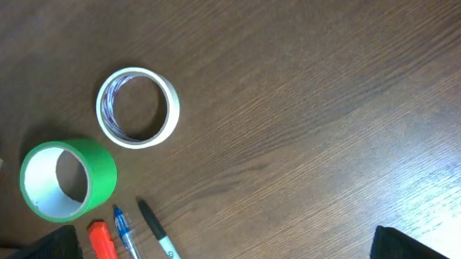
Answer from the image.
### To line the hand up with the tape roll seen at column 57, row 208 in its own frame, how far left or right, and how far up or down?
left: 7.9 inches, down: 6.3 inches

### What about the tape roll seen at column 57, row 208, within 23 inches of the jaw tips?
yes

